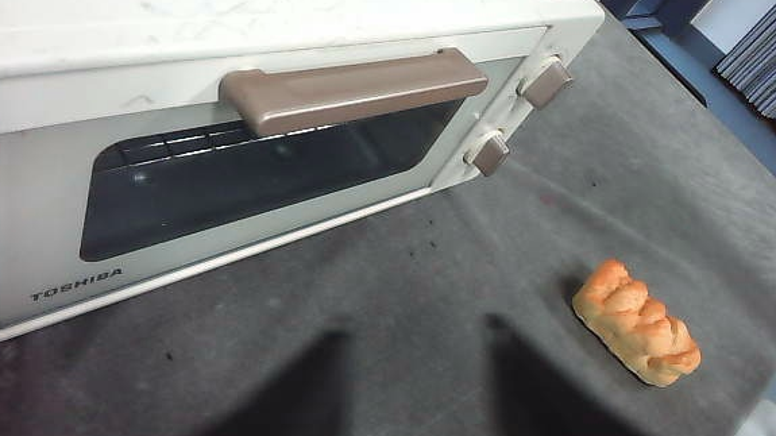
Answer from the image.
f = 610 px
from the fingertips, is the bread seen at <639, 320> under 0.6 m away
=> Yes
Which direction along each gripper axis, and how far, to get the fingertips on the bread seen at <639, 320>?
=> Right 0.171 m / down 0.197 m / forward 0.312 m
